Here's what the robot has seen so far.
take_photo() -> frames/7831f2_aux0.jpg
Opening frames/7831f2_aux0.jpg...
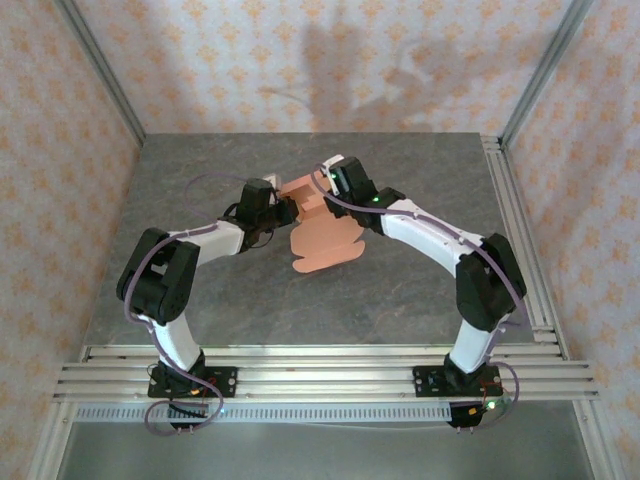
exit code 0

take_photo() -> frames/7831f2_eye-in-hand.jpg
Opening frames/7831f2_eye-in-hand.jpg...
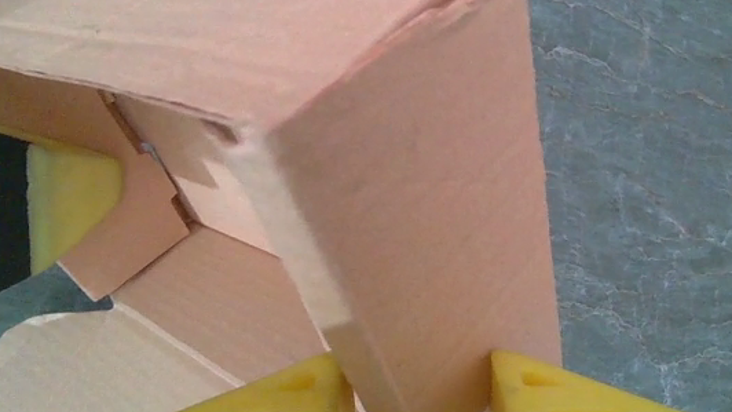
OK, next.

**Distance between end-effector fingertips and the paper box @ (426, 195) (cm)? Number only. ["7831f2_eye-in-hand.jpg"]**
3.9

